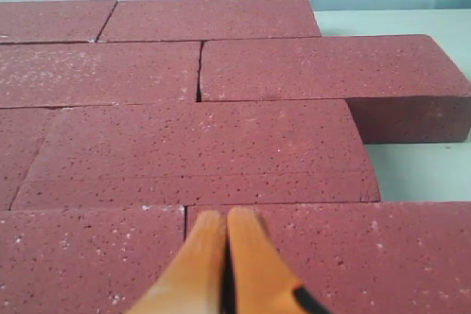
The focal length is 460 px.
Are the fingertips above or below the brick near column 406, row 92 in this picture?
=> below
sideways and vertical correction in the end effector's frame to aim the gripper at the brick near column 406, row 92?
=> right: 0.153 m; down: 0.045 m
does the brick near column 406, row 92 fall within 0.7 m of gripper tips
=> yes
